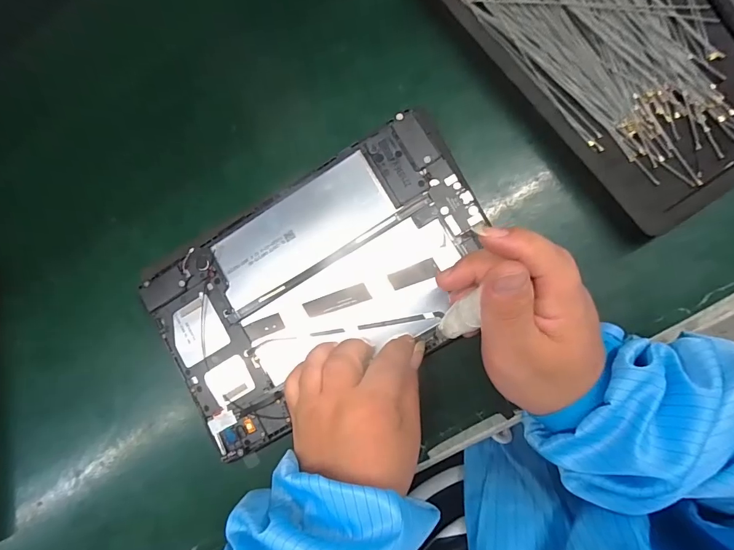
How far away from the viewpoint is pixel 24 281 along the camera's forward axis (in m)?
0.332

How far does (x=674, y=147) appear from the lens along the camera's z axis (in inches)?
11.11

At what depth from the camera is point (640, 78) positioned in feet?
0.940

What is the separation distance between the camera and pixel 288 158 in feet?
1.066

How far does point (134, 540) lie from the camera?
307 mm

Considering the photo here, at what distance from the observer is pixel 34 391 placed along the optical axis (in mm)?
318

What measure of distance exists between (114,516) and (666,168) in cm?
48.1

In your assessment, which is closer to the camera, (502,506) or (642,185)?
(502,506)

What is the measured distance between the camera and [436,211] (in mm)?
280

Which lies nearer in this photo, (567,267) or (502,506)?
(567,267)

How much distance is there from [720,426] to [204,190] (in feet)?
1.173

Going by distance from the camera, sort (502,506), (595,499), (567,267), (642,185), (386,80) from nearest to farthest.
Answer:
(567,267) < (595,499) < (502,506) < (642,185) < (386,80)

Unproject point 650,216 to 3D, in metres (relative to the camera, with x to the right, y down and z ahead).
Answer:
(0.181, -0.036, 0.281)

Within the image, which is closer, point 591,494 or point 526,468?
point 591,494

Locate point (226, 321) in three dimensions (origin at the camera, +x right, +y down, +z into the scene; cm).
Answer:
(-10.4, 3.4, 28.9)

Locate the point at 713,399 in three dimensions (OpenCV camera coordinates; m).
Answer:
(0.157, 0.058, 0.195)

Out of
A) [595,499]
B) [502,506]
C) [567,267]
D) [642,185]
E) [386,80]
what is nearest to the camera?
[567,267]

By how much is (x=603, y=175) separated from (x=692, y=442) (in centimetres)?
17.2

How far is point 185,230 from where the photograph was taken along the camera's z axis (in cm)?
33.1

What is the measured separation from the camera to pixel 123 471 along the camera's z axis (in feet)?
1.028

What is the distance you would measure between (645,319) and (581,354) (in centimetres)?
12.0

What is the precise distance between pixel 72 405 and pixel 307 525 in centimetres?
23.9

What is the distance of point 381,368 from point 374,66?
0.740 ft
